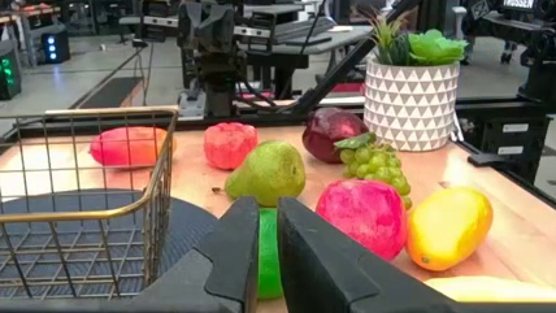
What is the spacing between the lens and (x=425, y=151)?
25.63 inches

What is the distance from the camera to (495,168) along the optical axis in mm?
597

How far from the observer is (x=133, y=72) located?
487.8 cm

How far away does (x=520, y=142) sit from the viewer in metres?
0.824

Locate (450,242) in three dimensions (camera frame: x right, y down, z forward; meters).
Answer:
(0.140, 0.070, 0.366)

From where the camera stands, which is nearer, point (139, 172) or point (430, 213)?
point (430, 213)

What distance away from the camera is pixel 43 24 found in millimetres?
5368

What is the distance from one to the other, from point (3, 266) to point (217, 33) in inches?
14.12

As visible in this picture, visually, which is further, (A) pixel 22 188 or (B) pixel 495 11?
(B) pixel 495 11

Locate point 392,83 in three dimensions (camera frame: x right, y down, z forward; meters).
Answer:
(0.161, -0.104, 0.623)

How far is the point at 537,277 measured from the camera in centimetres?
38.1

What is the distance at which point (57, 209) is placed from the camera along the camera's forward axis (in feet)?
1.535

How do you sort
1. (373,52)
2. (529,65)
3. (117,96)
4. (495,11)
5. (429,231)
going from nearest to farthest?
1. (429,231)
2. (373,52)
3. (529,65)
4. (495,11)
5. (117,96)

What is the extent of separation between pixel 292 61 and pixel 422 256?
0.914 m

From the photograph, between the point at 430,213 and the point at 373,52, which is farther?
the point at 373,52

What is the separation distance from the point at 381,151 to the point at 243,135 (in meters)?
0.183

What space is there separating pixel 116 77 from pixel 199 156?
4.476 meters

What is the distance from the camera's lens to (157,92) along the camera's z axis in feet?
13.313

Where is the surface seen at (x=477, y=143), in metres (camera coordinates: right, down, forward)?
(0.364, -0.025, 0.826)

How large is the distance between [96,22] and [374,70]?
5.749 metres

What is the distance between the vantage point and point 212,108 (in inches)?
29.50

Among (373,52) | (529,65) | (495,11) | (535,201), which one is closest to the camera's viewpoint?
(535,201)

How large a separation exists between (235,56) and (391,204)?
43.6 centimetres
